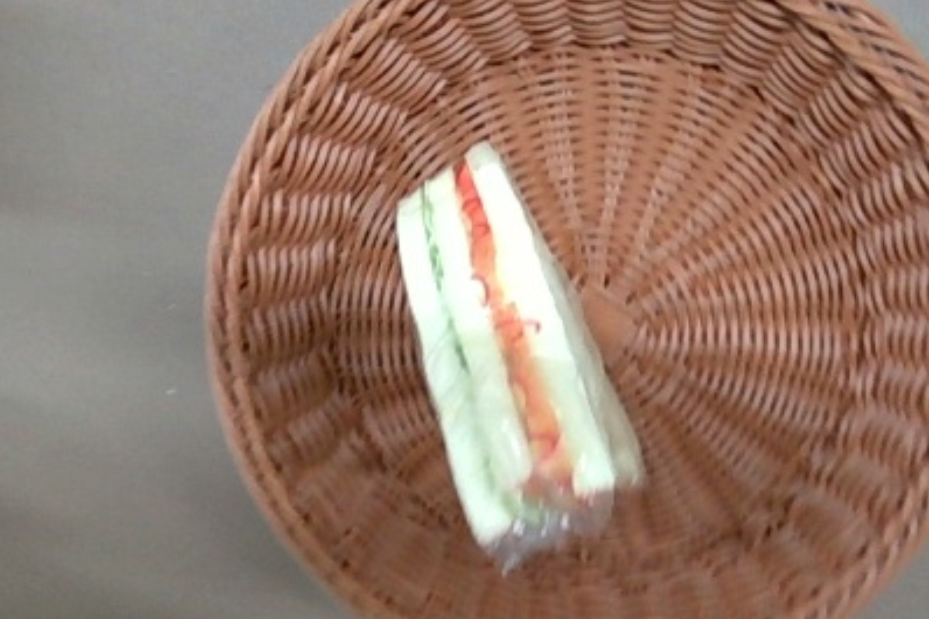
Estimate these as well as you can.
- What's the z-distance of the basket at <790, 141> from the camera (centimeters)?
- Around 35.3 centimeters
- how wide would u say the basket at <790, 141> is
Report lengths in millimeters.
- Around 289 millimeters
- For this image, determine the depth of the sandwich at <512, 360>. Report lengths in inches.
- Around 11.4 inches
